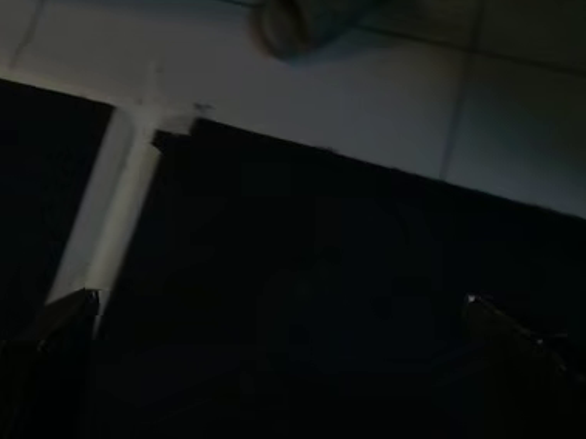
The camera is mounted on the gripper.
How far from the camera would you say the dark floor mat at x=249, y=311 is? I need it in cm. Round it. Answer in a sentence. Along the camera's viewing axis, the dark floor mat at x=249, y=311 is 41 cm out.
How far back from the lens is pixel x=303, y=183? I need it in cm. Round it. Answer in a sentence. The estimated depth of pixel x=303, y=183 from the camera is 43 cm.
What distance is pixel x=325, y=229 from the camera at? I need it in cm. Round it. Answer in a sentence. Pixel x=325, y=229 is at a depth of 42 cm.
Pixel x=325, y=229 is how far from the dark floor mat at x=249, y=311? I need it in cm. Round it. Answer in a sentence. As the crow flies, the dark floor mat at x=249, y=311 to pixel x=325, y=229 is 7 cm.
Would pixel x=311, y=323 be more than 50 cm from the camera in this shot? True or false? false
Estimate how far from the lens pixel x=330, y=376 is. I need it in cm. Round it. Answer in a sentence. Pixel x=330, y=376 sits 40 cm from the camera.
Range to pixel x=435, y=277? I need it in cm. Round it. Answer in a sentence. The z-distance from the camera to pixel x=435, y=277 is 42 cm.
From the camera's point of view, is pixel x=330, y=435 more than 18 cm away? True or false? true
